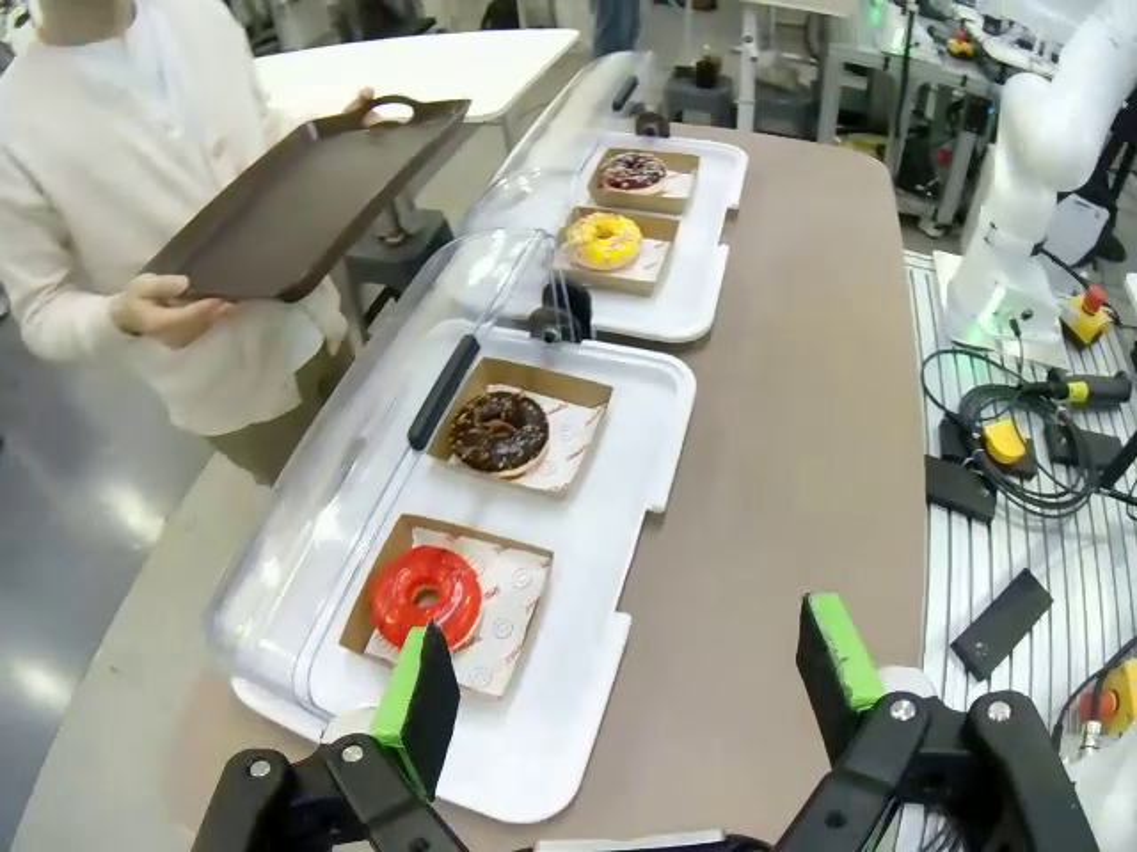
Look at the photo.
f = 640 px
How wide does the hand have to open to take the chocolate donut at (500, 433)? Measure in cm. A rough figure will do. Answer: 9 centimeters.
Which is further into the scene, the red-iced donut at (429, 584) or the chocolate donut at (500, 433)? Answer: The chocolate donut.
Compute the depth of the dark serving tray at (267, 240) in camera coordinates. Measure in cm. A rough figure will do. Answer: 57 centimeters.
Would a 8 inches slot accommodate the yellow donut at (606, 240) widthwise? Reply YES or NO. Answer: YES.
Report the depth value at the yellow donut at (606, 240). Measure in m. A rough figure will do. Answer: 0.76 meters.
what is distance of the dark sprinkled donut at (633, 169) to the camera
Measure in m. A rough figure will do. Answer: 0.85 meters.
